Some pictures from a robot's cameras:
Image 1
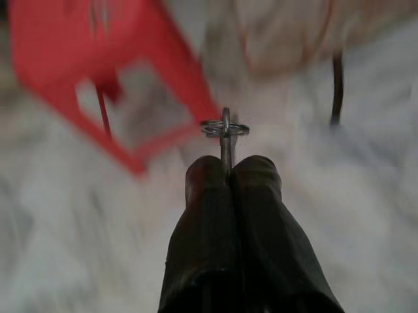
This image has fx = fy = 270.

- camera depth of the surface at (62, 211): 876 millimetres
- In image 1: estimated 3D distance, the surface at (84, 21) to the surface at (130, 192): 513 millimetres
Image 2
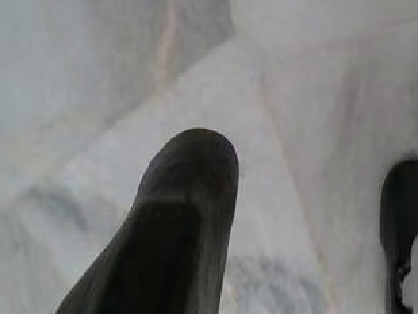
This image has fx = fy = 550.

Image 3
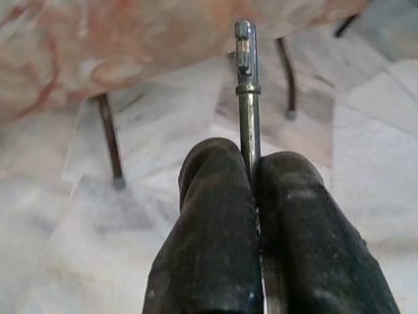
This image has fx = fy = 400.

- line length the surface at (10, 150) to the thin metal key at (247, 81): 936 millimetres
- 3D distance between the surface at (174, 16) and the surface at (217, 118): 369 millimetres
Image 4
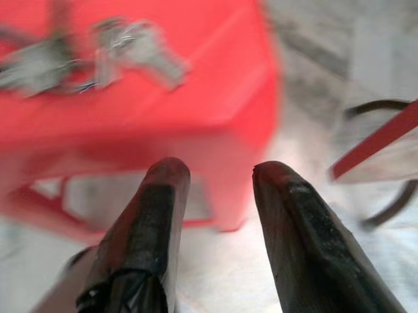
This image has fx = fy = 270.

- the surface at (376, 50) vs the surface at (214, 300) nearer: The surface at (214, 300)
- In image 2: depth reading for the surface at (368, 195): 619 millimetres
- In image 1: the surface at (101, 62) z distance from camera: 434 millimetres
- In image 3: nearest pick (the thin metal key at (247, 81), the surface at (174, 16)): The thin metal key at (247, 81)
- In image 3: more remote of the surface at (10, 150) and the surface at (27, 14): The surface at (10, 150)
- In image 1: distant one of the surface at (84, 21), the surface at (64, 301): The surface at (64, 301)
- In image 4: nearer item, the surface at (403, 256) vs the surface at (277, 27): The surface at (403, 256)
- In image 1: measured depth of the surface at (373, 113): 768 millimetres
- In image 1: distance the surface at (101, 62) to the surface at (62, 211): 633 millimetres
